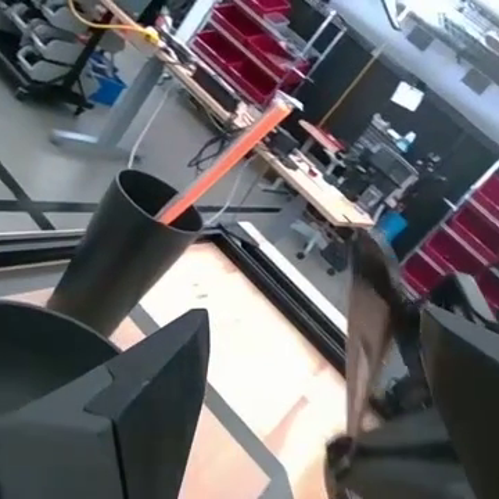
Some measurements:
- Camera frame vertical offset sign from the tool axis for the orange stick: up
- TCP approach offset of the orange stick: 171 mm
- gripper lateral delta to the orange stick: left by 41 mm
